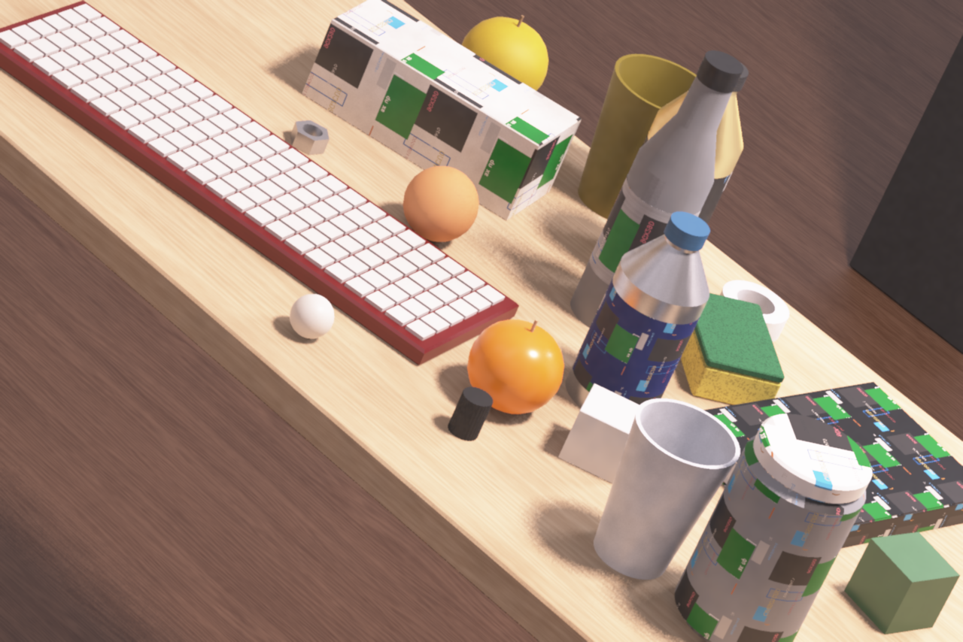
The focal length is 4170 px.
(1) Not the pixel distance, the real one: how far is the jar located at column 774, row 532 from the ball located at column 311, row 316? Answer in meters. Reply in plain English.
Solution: roughly 0.38 m
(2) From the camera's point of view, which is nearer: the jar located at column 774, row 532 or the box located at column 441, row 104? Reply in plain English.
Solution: The jar is closer to the camera.
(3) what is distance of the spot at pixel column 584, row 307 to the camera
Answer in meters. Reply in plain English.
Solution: It's roughly 3.11 m from the lens.
